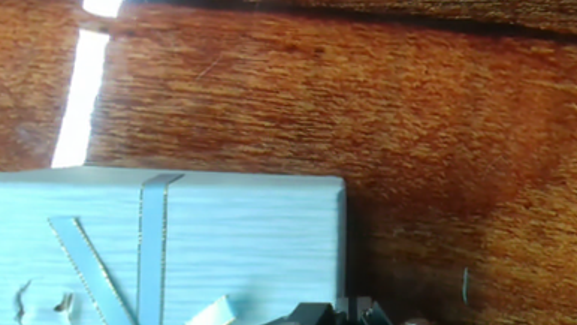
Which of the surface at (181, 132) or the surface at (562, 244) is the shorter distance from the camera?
The surface at (562, 244).
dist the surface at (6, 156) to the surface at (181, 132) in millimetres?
Around 105 mm.
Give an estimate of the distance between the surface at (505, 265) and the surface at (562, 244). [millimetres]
Around 28 mm.
